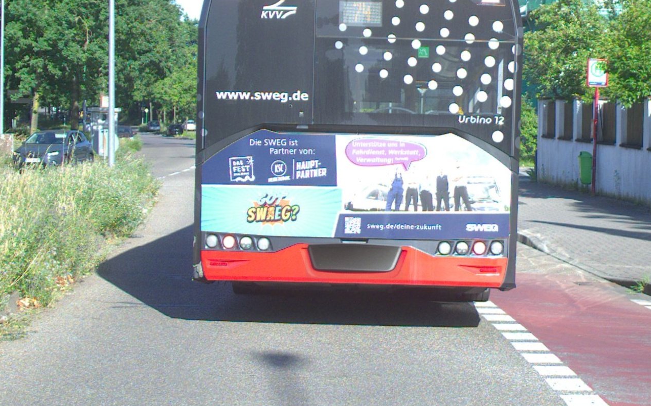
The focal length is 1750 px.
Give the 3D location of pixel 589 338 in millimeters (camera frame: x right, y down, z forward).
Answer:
(2130, 1087, 14087)

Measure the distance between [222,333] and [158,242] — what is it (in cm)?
983

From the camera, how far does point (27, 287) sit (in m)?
14.5

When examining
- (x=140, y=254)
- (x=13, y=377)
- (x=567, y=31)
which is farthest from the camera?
(x=567, y=31)

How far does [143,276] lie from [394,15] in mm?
6242

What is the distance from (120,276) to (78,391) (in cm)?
782

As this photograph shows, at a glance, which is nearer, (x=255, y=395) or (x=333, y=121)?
(x=255, y=395)

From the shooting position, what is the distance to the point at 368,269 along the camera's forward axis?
13.5 meters

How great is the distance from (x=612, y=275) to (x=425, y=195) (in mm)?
8398

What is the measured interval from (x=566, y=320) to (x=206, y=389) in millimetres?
5496

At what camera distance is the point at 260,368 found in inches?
467

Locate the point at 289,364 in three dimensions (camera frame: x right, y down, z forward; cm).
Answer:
(-25, 111, 1219)

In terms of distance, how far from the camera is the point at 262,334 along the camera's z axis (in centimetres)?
1383

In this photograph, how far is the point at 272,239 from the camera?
1334cm

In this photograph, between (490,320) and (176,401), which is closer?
(176,401)

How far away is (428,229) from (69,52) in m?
58.0

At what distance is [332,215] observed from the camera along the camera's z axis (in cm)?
1327

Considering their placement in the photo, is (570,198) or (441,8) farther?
(570,198)

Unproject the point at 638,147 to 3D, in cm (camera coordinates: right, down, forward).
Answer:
(655, -114, 3648)

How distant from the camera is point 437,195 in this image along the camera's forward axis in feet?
43.5

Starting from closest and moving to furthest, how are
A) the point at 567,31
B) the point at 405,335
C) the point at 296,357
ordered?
1. the point at 296,357
2. the point at 405,335
3. the point at 567,31

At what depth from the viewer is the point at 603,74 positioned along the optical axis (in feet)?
127

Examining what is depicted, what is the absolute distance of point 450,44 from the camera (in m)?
13.2
